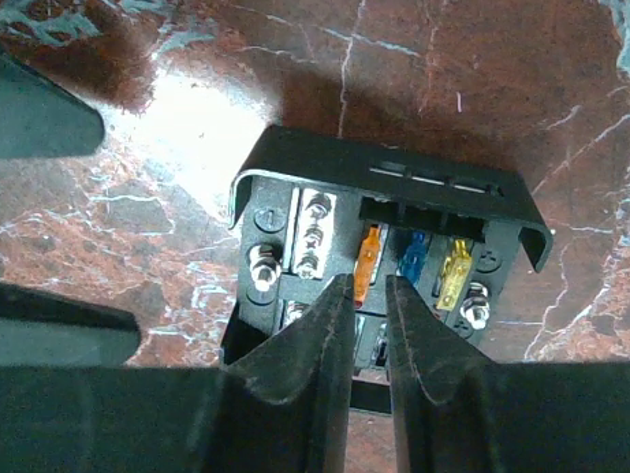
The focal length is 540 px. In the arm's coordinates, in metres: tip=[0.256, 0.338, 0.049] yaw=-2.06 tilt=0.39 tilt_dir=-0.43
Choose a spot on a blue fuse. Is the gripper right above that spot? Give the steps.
Blue fuse: pixel (412, 264)
Spot straight below the gripper: (355, 261)
Offset right in the picture: about 0.016 m
Offset up in the picture: about 0.002 m
Picture right, in the arm's axes = (cos(yaw), sin(yaw)) = (cos(-2.06), sin(-2.06)) = (-0.470, -0.883)
Picture up, in the arm's axes = (-sin(yaw), cos(yaw)) = (0.883, -0.470)
Move = offset right * picture right + offset up * picture up = 0.016 * (-0.470, -0.883) + 0.002 * (0.883, -0.470) = (-0.006, -0.015) m
New position = tip + move = (0.256, 0.338) + (-0.006, -0.015) = (0.250, 0.323) m
Length of the move = sqrt((-0.006)^2 + (-0.015)^2) = 0.016 m
Lined up (within 0.02 m)? 0.016 < 0.02, so yes
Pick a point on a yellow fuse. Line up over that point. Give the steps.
Yellow fuse: pixel (457, 267)
Spot straight below the gripper: (355, 261)
Offset right in the picture: about 0.029 m
Offset up in the picture: about 0.003 m
Picture right, in the arm's axes = (cos(yaw), sin(yaw)) = (cos(-2.06), sin(-2.06)) = (-0.470, -0.883)
Picture up, in the arm's axes = (-sin(yaw), cos(yaw)) = (0.883, -0.470)
Move = offset right * picture right + offset up * picture up = 0.029 * (-0.470, -0.883) + 0.003 * (0.883, -0.470) = (-0.011, -0.027) m
New position = tip + move = (0.256, 0.338) + (-0.011, -0.027) = (0.245, 0.311) m
Length of the move = sqrt((-0.011)^2 + (-0.027)^2) = 0.029 m
Lined up before the move (within 0.02 m)? 0.029 >= 0.02, so no
